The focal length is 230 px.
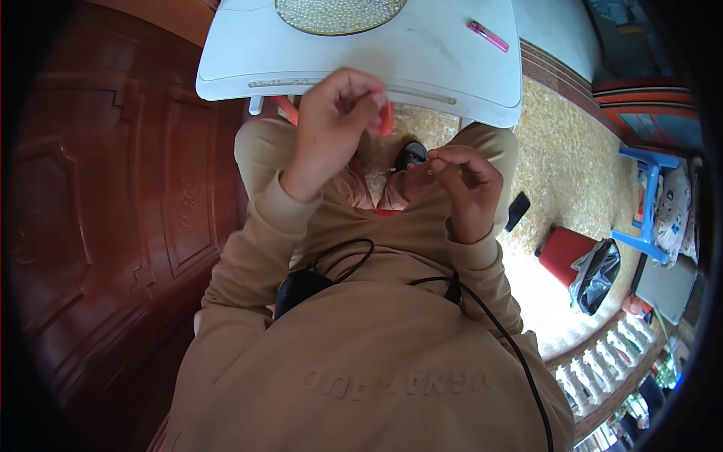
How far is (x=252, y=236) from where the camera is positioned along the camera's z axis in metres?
0.235

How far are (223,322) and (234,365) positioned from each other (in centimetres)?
6.6

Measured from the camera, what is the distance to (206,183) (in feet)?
2.012

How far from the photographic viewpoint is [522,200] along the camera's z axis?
81.5cm

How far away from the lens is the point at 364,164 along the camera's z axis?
2.662ft

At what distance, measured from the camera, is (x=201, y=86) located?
0.300m

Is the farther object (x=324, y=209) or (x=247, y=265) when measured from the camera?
(x=324, y=209)

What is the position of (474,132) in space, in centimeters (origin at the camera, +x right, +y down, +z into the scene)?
(23.0, -17.8, 39.9)

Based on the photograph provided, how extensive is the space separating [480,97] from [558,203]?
0.924 metres

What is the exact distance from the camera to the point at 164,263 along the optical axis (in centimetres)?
44.4

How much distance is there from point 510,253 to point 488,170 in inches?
34.40

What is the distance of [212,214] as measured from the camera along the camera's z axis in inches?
27.14

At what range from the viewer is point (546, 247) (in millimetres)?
809

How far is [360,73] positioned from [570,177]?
46.63 inches

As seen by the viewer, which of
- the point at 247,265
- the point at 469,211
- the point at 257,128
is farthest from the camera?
the point at 257,128

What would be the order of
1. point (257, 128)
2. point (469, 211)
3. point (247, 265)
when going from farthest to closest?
point (257, 128) → point (247, 265) → point (469, 211)

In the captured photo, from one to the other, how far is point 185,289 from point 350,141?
0.672 metres

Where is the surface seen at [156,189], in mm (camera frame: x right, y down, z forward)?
(-507, -79, 403)

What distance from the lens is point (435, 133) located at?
0.769 meters

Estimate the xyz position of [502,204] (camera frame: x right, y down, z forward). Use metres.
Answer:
(0.278, -0.032, 0.389)

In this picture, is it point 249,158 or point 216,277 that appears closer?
point 216,277

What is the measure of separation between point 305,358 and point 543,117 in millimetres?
1185

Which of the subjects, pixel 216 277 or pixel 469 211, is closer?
pixel 469 211
